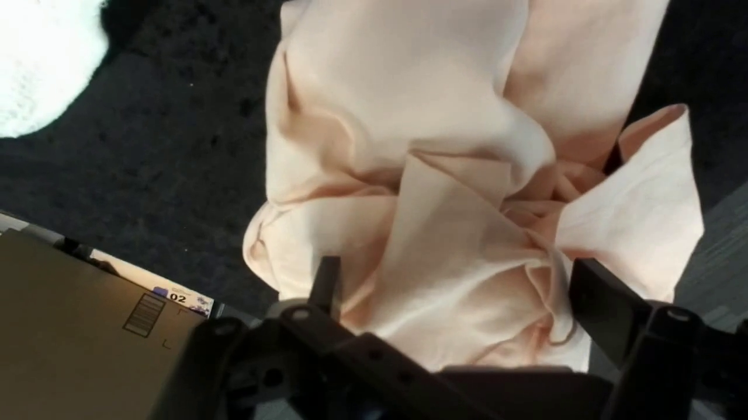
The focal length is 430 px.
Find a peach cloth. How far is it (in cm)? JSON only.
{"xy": [443, 205], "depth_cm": 15.8}
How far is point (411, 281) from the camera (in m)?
0.160
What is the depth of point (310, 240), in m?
0.173
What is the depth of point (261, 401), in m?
0.113
